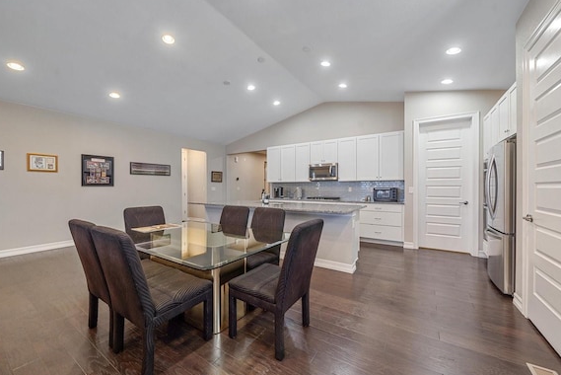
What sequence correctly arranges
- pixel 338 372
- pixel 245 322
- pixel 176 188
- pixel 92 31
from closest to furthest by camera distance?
pixel 338 372, pixel 245 322, pixel 92 31, pixel 176 188

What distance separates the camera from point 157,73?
3.81m

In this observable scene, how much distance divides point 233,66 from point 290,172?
2901 millimetres

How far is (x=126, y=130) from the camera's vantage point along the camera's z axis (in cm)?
537

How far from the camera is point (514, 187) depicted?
228 centimetres

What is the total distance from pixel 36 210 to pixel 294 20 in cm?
518

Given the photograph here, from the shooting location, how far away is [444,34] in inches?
99.3

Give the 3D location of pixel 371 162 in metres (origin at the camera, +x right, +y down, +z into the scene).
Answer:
(1.93, -0.53, 4.89)

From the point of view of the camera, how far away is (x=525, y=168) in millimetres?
2028

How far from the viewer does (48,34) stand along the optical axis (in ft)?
9.23

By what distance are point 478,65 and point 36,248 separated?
7.41 metres

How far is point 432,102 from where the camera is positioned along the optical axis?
4.06 metres

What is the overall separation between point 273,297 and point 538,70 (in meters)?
2.76

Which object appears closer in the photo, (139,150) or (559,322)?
(559,322)

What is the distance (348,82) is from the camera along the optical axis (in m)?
4.19

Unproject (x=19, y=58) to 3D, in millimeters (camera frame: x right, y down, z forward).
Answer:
(-3383, -1667, 3135)

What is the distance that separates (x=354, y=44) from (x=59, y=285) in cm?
458

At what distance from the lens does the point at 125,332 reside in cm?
188

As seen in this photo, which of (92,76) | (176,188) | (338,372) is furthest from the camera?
(176,188)

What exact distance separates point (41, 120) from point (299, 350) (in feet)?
18.3

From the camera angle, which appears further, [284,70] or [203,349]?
[284,70]

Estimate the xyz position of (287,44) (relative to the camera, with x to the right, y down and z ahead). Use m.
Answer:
(0.10, -1.95, 3.23)

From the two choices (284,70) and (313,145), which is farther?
(313,145)
